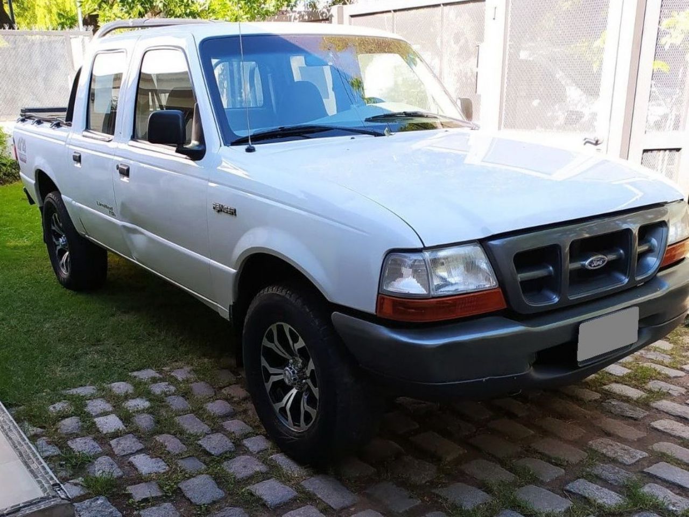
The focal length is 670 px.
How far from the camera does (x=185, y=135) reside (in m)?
3.49

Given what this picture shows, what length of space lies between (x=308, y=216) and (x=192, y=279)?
1.26 metres

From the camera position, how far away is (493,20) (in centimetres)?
715

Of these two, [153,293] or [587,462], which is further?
[153,293]

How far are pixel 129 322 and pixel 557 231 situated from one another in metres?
3.48

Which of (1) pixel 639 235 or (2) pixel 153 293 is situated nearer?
(1) pixel 639 235

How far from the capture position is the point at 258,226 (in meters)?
3.04

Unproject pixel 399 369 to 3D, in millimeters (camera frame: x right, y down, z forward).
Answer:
(206, 415, 2486)

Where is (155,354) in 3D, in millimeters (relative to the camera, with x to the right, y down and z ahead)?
(-1251, 637, 4418)

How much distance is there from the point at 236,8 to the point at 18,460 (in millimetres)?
11217

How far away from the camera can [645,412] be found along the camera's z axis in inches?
139

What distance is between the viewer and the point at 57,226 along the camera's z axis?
225 inches

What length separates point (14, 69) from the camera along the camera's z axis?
13.3m

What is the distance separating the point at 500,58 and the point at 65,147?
4558mm

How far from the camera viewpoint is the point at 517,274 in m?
2.49

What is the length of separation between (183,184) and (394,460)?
1798mm

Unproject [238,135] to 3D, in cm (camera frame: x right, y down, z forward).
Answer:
(-54, -62, 339)

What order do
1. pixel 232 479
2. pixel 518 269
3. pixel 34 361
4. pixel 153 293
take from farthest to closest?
pixel 153 293 → pixel 34 361 → pixel 232 479 → pixel 518 269

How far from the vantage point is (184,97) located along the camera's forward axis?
3748 mm

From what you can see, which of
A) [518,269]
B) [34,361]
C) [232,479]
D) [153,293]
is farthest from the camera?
[153,293]

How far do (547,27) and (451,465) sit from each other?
5.22 metres

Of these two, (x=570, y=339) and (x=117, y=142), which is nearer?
(x=570, y=339)

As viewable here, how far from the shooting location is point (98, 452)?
3.29 meters
